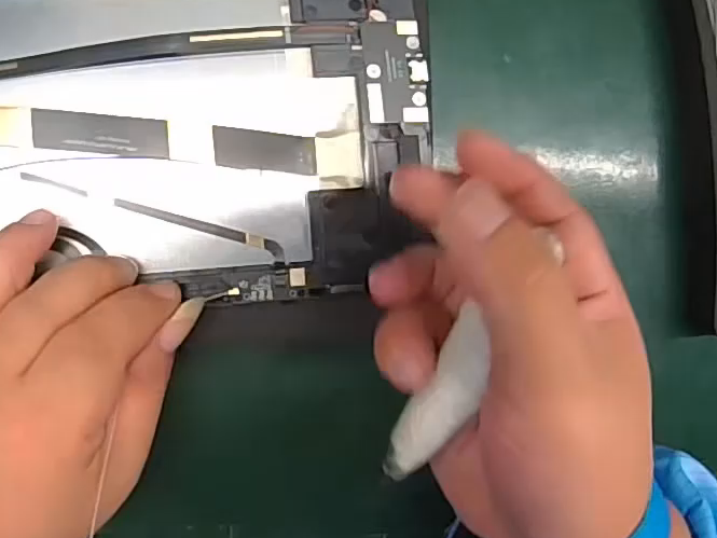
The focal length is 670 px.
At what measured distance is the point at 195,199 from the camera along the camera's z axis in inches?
8.44

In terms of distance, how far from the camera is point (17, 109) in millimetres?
198

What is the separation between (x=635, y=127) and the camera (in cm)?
27.5

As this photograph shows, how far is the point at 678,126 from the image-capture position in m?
0.275

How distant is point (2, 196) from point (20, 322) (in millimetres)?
56

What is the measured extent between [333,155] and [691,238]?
0.579 ft

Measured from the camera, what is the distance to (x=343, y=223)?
223mm

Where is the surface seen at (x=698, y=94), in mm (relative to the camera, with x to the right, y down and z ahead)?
(156, -77, 262)

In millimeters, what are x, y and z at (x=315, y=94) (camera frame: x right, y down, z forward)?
(-13, -59, 219)

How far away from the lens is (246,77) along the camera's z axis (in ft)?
0.705

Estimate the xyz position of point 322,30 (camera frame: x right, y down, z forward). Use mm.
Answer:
(-9, -81, 215)

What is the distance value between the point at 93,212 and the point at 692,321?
0.263 m

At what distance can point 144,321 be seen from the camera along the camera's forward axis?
185 millimetres

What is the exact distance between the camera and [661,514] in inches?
6.77

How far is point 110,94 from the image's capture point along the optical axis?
0.673 feet
